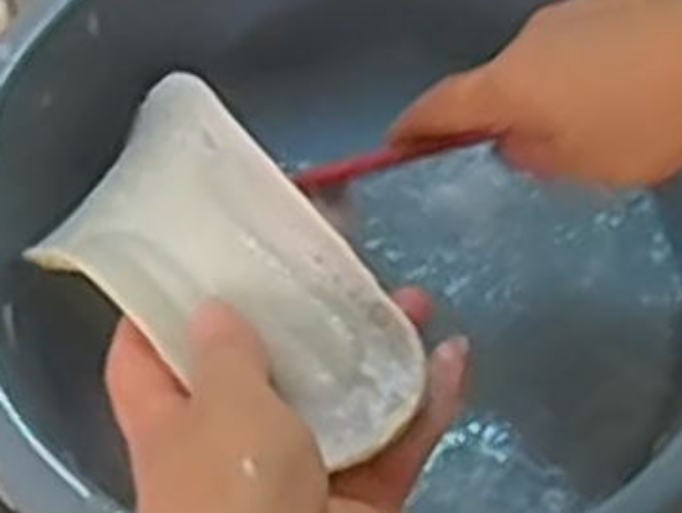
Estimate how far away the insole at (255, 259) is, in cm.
42.3
